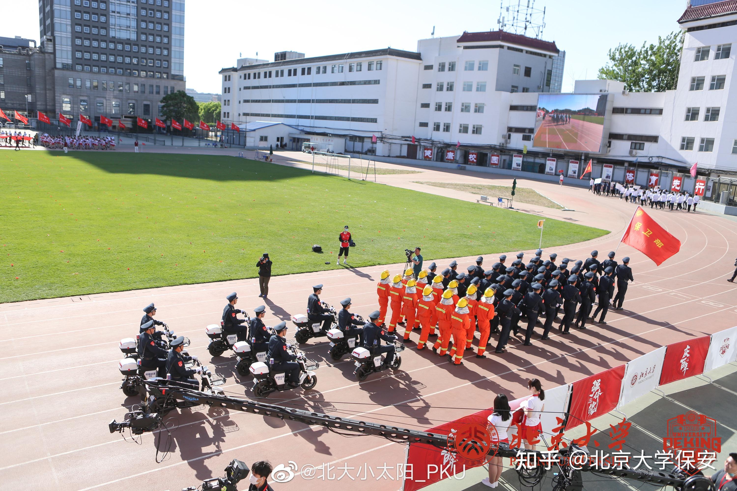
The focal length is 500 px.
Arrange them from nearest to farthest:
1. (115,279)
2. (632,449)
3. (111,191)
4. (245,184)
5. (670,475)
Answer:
(670,475) → (632,449) → (115,279) → (111,191) → (245,184)

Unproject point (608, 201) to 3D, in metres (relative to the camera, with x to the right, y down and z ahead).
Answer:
(21.65, -3.93, 44.66)

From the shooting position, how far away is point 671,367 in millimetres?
10594

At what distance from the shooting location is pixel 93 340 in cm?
1135

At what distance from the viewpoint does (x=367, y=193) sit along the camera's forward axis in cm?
3897

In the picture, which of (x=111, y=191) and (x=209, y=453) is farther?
(x=111, y=191)

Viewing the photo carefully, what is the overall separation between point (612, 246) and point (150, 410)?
24.6 m

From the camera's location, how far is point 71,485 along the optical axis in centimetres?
692

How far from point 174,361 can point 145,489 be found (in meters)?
2.20

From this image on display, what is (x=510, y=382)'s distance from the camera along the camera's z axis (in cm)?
1100

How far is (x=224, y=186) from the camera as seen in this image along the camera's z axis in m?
36.1

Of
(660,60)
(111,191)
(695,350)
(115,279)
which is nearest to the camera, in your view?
(695,350)

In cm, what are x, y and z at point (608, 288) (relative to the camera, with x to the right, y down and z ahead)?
(728, 131, 1503)

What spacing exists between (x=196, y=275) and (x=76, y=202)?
13872mm

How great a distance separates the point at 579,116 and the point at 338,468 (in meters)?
56.9

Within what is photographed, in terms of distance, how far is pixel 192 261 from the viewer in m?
18.1

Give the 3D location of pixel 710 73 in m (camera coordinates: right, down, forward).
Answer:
(30.59, -15.36, 44.31)

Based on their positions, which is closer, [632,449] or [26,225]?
[632,449]

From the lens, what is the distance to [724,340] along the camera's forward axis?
11.6m

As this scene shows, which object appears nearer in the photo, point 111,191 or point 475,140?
point 111,191

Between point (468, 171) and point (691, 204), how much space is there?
2951 cm

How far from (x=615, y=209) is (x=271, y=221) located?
1136 inches

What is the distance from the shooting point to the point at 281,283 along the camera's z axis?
16.7 m
